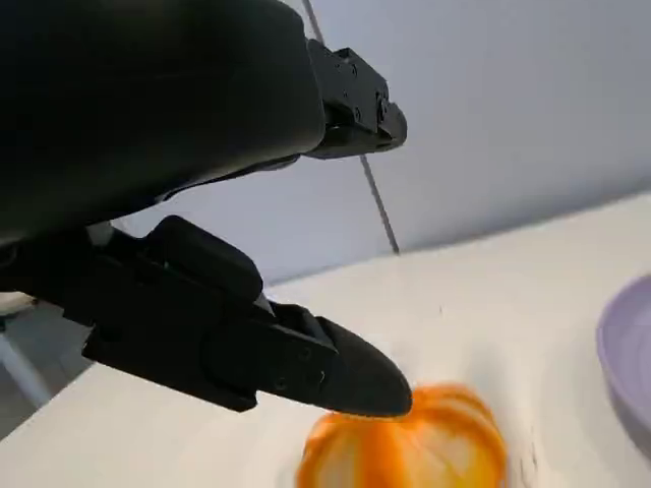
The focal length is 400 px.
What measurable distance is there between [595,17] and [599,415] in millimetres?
344

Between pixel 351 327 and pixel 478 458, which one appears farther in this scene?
pixel 351 327

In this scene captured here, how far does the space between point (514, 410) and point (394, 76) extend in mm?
330

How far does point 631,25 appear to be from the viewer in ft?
1.16

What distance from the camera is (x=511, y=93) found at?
15.69 inches

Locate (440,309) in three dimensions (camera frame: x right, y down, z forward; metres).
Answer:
(0.100, 0.058, 0.363)

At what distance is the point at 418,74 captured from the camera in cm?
40.8

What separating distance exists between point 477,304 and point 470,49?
24.7 cm

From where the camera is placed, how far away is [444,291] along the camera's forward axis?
39.1cm

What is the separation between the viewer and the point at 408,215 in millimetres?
484

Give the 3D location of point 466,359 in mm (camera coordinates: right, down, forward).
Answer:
(98, 83, 290)

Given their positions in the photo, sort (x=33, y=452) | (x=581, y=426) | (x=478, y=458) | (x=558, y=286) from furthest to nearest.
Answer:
1. (x=33, y=452)
2. (x=558, y=286)
3. (x=581, y=426)
4. (x=478, y=458)

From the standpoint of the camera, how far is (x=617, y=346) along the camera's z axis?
230 mm

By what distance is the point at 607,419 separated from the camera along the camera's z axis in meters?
0.21

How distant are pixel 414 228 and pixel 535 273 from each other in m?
0.16

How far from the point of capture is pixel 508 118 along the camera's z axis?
0.41 meters

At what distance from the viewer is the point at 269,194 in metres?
0.51

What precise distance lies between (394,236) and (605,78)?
10.58 inches

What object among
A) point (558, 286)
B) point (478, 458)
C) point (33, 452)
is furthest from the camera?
point (33, 452)

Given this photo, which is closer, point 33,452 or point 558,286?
point 558,286

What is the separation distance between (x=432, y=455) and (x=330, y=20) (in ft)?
1.30

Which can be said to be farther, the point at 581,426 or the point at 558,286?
the point at 558,286

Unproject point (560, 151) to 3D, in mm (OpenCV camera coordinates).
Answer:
(240, -98, 415)
